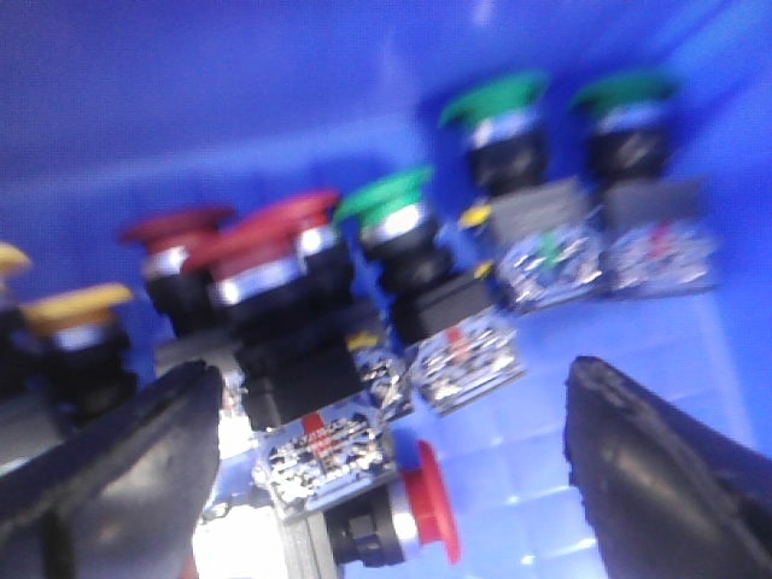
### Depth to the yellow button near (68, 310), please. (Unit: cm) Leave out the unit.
17.1

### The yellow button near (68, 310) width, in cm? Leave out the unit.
1.0

